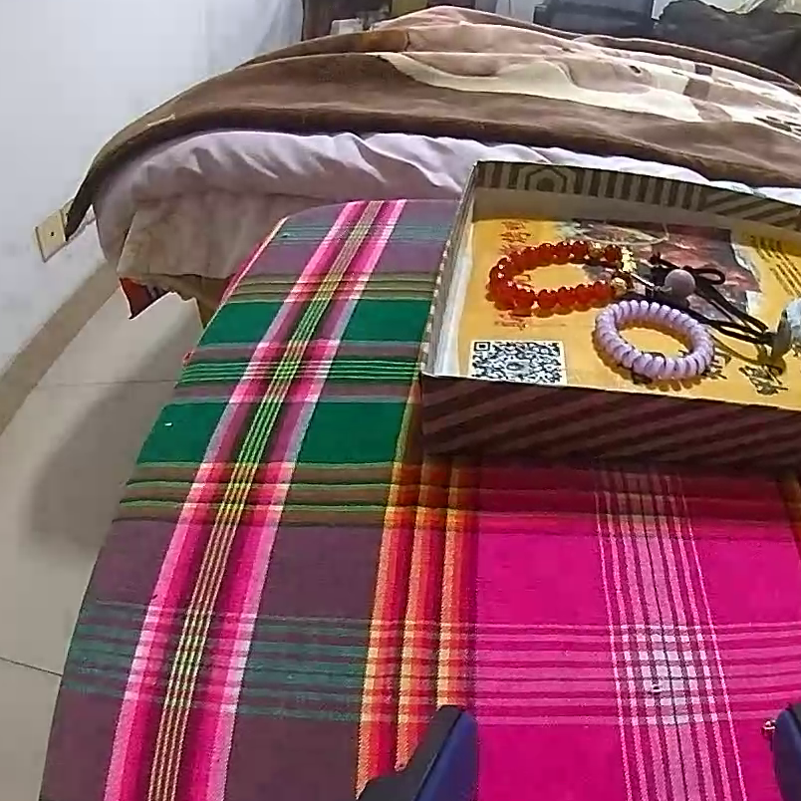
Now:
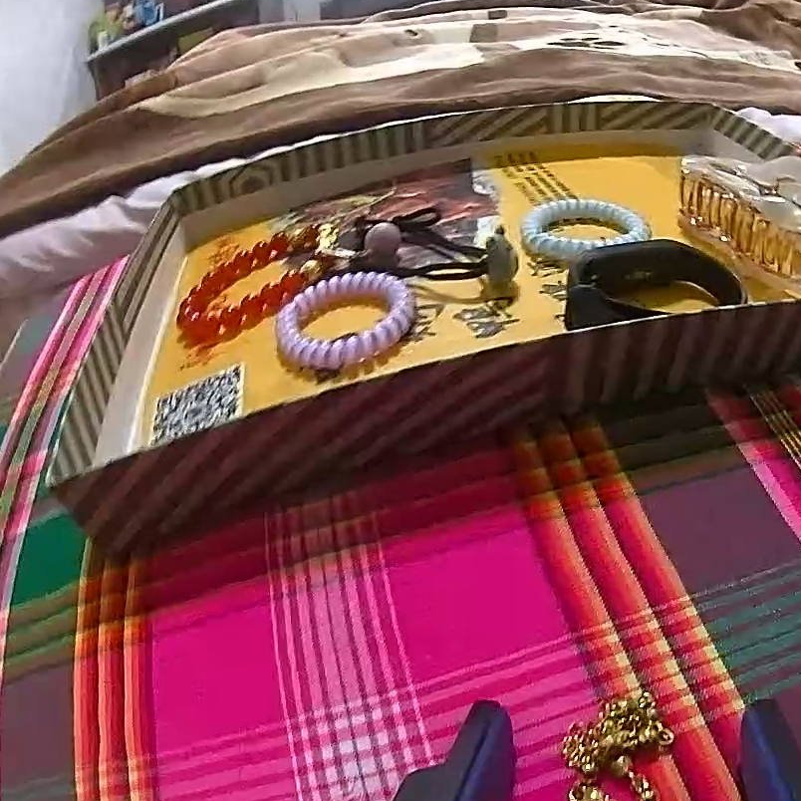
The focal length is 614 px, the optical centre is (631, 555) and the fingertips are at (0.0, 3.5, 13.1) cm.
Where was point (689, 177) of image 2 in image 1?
out of view
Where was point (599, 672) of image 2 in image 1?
out of view
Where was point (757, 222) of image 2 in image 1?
out of view
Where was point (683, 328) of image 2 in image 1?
out of view
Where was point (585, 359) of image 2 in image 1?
out of view
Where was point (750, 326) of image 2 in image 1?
out of view
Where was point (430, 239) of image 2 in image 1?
[714, 296]
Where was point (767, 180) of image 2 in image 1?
out of view
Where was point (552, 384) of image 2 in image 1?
out of view
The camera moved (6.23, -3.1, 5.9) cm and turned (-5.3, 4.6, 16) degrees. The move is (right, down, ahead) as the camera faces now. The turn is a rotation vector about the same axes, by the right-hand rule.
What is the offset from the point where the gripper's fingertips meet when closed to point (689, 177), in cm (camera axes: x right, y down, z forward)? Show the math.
Match in image 1: out of view, so can't triangulate
Depth by eye ~ 23.2 cm
Right of the camera ~ 2.6 cm
Down from the camera ~ -16.6 cm
Offset = (right, down, depth) - fingertips = (2.6, -16.6, 23.2) - (0.0, 3.5, 13.1) = (2.6, -20.1, 10.1) cm
Is that point where the fingertips would close? no
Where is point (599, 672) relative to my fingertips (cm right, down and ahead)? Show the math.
Match in image 1: out of view, so can't triangulate
Depth by eye ~ 13.8 cm
Right of the camera = (x - centre x) * depth / focal length = (599 - 631) * 13.8 / 614 = -0.7 cm
Down from the camera = (y - centre y) * depth / focal length = (672 - 555) * 13.8 / 614 = 2.6 cm
Offset = (right, down, depth) - fingertips = (-0.7, 2.6, 13.8) - (0.0, 3.5, 13.1) = (-0.7, -0.9, 0.7) cm
Is that point where the fingertips would close? maybe
